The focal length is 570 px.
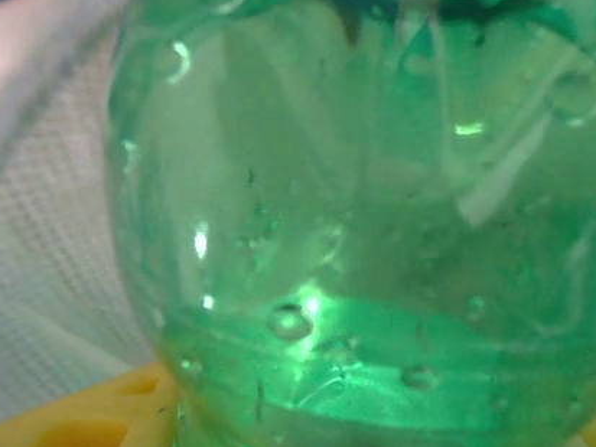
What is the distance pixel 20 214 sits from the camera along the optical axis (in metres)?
0.13

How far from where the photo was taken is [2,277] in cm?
13.4

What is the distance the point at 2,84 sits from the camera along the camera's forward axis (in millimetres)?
514

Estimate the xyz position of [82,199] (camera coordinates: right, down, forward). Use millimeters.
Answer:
(-50, -6, 137)

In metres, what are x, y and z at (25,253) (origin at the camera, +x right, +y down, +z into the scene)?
(-0.062, 0.007, 0.135)

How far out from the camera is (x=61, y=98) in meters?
0.12

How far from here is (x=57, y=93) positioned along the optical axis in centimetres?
12.3

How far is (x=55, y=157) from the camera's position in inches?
5.10

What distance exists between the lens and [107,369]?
15.7cm

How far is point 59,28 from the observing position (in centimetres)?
43.0

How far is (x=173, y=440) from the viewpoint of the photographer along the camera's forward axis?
0.07m
